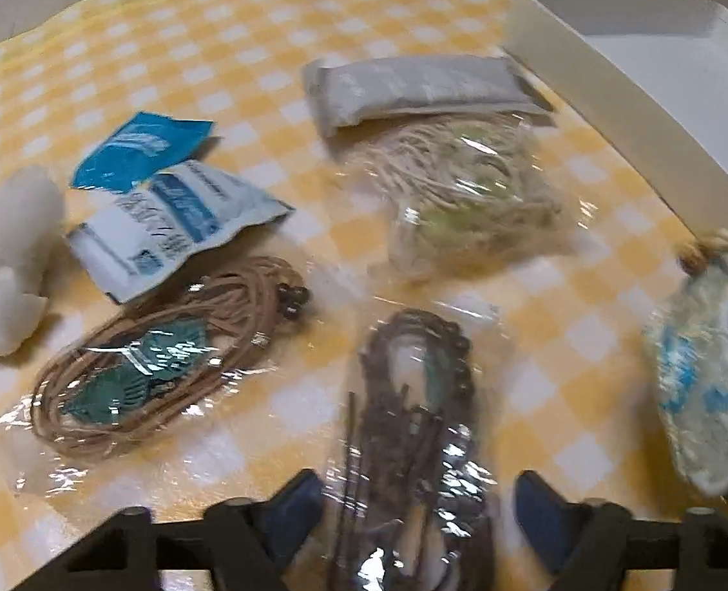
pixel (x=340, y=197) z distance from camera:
0.229 m
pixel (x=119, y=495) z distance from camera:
0.145 m
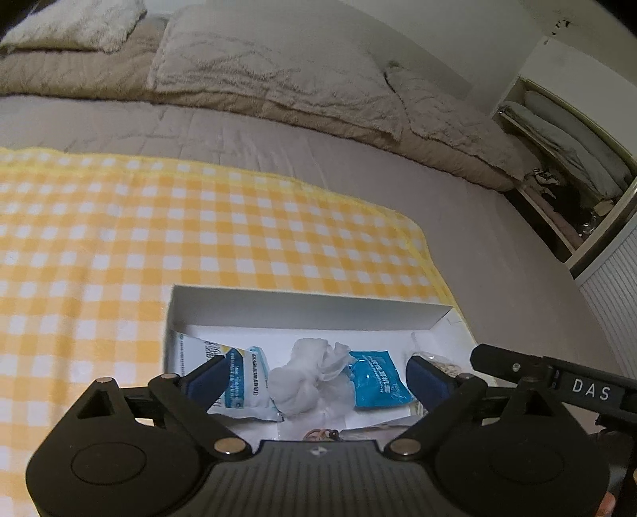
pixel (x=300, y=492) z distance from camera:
0.047 m
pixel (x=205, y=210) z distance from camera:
0.333 m
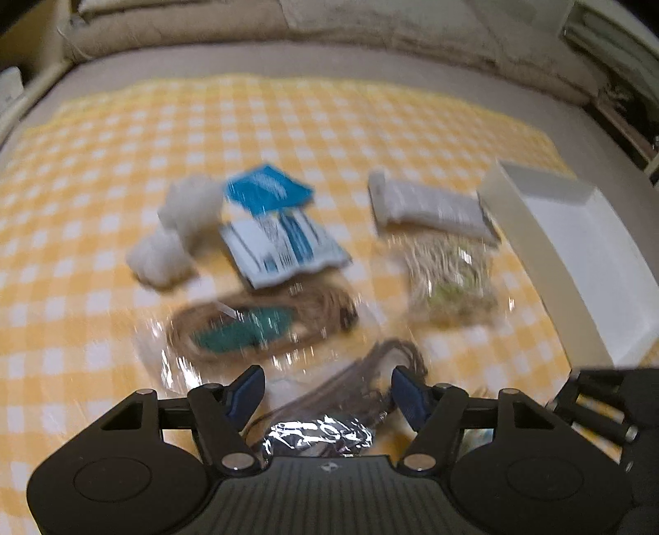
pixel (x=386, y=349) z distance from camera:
0.197 m
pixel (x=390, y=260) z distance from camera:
0.252 m
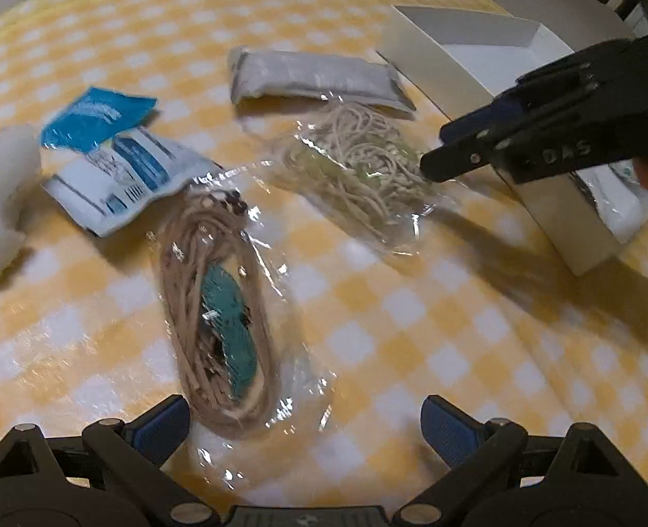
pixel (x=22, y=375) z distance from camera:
0.132 m
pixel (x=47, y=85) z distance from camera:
0.224 m
